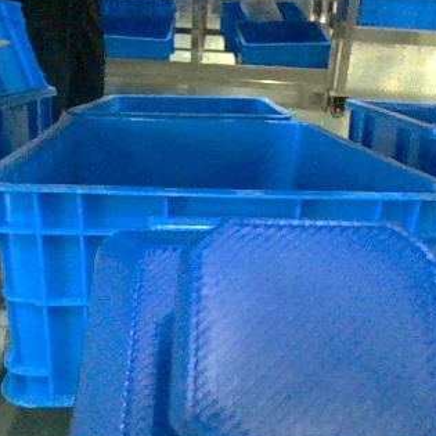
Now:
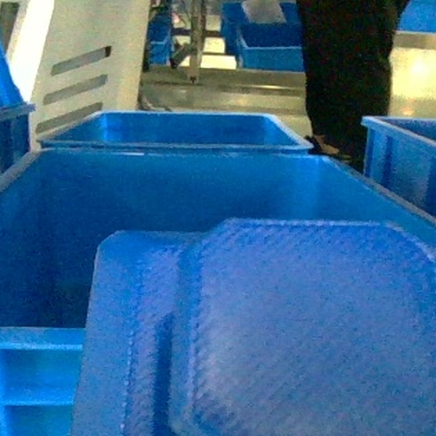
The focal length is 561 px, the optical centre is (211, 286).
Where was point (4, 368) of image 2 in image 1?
[84, 209]
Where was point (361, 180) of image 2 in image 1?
[330, 135]
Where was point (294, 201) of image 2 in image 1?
[279, 159]
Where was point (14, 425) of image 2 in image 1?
[87, 250]
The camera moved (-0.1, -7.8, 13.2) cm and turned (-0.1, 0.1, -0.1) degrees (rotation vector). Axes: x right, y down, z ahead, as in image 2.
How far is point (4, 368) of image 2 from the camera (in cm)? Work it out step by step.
In image 1: (84, 209)
Lens distortion: small
With the camera's turn undone = (84, 209) rotated by (0.1, -0.1, 0.1) degrees = (83, 208)
Disparity in y = 208 − 368 = -160 px
Pixels from centre = 208 − 286 = -78 px
Depth = (focal length × move down − pixels from centre × move ahead) / disparity = (561 × (-7.8) − (-78) × 13.2) / (-160) = (-4375.8 − (-1029.6)) / (-160) = -3346.2 / (-160) = 20.9 cm
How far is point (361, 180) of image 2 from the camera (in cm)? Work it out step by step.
In image 1: (330, 135)
Lens distortion: small
With the camera's turn undone = (330, 135) rotated by (0.1, -0.1, 0.1) degrees = (329, 134)
Disparity in y = 134 − 180 = -46 px
Pixels from centre = 134 − 286 = -152 px
Depth = (focal length × move down − pixels from centre × move ahead) / disparity = (561 × (-7.8) − (-152) × 13.2) / (-46) = (-4375.8 − (-2006.4)) / (-46) = -2369.4 / (-46) = 51.5 cm
